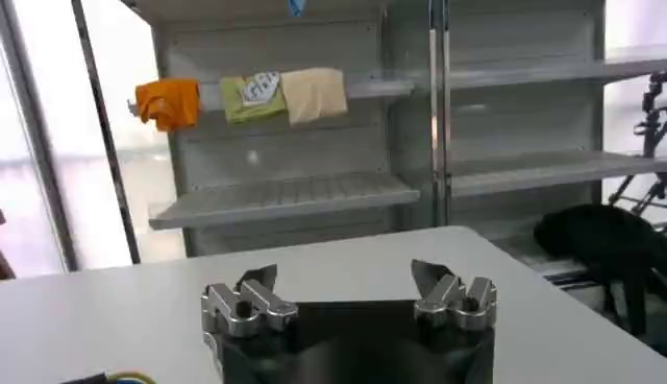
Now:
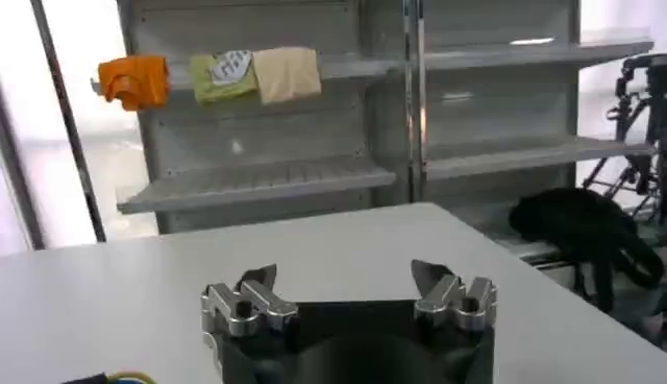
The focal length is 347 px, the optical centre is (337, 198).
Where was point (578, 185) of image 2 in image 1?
[605, 201]
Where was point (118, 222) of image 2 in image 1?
[149, 236]
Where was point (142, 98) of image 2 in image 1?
[175, 119]
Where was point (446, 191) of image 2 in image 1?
[470, 208]
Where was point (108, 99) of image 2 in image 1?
[144, 120]
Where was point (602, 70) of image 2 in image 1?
[628, 85]
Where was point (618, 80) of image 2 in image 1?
[645, 95]
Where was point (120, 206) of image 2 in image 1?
[152, 222]
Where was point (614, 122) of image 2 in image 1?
[642, 137]
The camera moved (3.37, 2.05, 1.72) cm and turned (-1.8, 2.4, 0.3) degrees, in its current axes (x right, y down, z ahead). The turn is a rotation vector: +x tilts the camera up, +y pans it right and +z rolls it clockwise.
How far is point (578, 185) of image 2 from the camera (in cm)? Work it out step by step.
In image 1: (605, 201)
Lens distortion: small
With the camera's turn undone = (605, 201) rotated by (1.8, -2.4, -0.3) degrees = (583, 189)
Disparity in x = 583 − 578 = 5 px, too small to triangulate
Depth by eye ≈ 171.8 cm
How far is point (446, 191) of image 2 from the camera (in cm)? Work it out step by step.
In image 1: (470, 208)
Lens distortion: small
With the camera's turn undone = (470, 208) rotated by (1.8, -2.4, -0.3) degrees = (454, 196)
Disparity in x = 454 − 446 = 8 px, too small to triangulate
Depth by eye ≈ 154.3 cm
